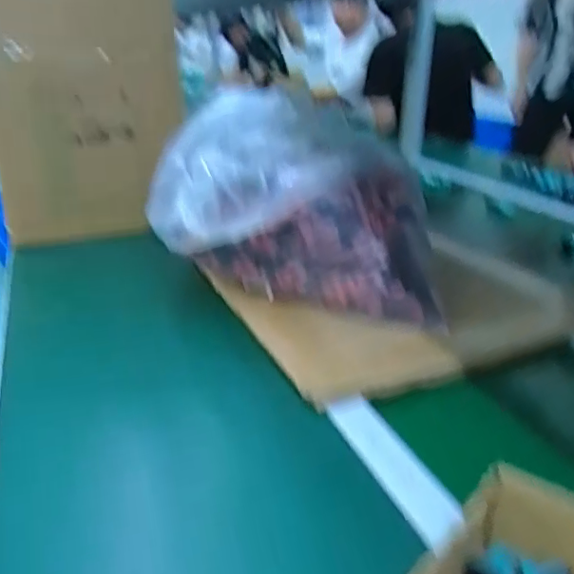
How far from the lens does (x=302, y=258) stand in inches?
26.64

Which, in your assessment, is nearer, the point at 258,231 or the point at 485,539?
the point at 485,539

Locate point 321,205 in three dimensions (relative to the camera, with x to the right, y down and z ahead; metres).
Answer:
(0.042, -0.098, 0.668)

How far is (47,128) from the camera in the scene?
3.402 ft

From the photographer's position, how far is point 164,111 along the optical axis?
1.092 m

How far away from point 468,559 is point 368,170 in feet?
1.437

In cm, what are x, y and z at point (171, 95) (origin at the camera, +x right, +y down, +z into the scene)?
(-22.0, -36.5, 105.5)

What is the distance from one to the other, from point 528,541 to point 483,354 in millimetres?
323

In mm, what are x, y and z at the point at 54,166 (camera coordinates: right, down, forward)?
(-487, -252, 1159)

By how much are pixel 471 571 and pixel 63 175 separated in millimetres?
1106

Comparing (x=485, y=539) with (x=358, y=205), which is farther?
(x=358, y=205)

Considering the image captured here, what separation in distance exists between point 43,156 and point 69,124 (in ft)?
0.490

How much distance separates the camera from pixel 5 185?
1.198 m

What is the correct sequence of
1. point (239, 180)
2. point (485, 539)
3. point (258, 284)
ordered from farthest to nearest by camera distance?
1. point (258, 284)
2. point (239, 180)
3. point (485, 539)

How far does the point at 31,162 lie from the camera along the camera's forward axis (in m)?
1.139

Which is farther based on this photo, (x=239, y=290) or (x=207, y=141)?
(x=239, y=290)

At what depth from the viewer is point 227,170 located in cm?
64.9

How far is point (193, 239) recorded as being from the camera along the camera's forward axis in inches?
26.86

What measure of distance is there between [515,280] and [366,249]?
1.389ft

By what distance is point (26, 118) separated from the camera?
100.5 cm

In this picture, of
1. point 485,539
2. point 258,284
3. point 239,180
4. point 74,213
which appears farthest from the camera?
point 74,213

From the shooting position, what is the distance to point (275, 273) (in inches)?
27.75

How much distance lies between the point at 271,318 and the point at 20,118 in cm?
63.8
